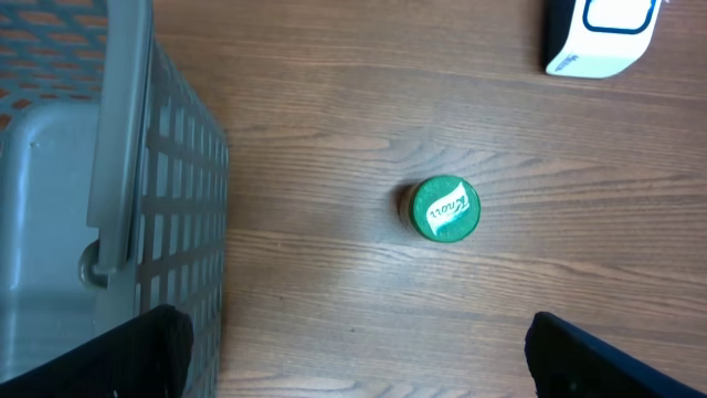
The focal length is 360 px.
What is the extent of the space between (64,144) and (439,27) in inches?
17.93

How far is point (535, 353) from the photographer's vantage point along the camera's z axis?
92 millimetres

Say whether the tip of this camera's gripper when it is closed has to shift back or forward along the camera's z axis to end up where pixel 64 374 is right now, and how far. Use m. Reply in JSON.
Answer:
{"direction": "back", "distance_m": 0.036}

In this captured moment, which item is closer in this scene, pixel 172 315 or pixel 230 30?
pixel 172 315

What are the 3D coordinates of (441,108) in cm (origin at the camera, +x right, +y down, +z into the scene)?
(10.3, -10.9, 43.1)

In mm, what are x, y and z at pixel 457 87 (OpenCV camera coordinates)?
(124, -135, 433)

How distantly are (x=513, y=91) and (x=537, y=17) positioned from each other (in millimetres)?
100

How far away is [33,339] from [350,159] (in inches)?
15.73

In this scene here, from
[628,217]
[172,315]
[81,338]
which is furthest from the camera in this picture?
[628,217]

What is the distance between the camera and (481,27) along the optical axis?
0.437m

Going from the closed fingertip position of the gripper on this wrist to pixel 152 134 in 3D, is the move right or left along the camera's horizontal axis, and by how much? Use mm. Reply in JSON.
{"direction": "left", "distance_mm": 106}

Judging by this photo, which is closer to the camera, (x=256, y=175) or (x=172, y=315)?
(x=172, y=315)

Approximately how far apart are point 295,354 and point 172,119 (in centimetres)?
30.1

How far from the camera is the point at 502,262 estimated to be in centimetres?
42.6

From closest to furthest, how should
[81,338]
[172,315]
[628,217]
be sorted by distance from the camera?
[172,315]
[81,338]
[628,217]

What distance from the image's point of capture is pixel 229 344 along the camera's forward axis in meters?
0.410

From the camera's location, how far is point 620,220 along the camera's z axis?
433mm

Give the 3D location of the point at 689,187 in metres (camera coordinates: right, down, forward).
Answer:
(0.413, -0.015, 0.438)

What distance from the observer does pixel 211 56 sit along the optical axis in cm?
42.4

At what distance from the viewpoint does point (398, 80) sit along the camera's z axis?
1.412 feet

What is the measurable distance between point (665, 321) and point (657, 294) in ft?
0.109

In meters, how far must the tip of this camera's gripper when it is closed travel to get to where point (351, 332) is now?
0.343

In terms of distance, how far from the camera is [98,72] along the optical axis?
0.322 meters

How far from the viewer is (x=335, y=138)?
1.392 feet

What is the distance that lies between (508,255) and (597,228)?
0.116 meters

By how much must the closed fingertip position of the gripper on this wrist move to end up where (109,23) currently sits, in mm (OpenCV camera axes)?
(-101, -107, 53)
